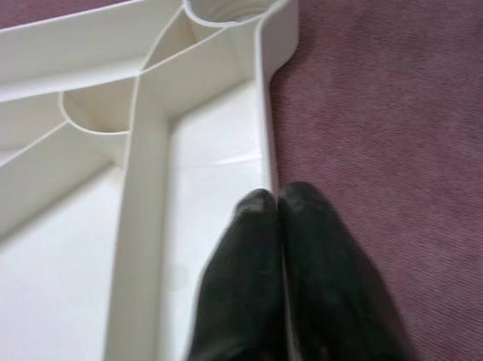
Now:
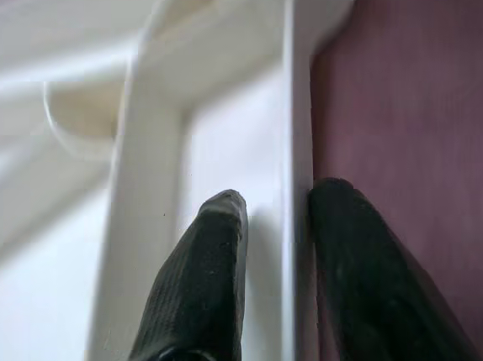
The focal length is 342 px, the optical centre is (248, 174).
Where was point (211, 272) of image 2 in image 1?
on the gripper
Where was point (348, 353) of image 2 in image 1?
on the gripper
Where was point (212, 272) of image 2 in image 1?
on the gripper
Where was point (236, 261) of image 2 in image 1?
on the gripper
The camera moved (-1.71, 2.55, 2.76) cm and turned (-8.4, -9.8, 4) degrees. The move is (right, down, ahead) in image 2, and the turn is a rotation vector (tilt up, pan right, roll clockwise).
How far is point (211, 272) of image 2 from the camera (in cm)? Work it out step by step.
In image 1: it moves with the camera, so can't triangulate
Depth by eye: about 6.3 cm
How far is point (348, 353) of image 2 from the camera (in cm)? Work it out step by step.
In image 1: it moves with the camera, so can't triangulate
Depth by eye: about 6.0 cm
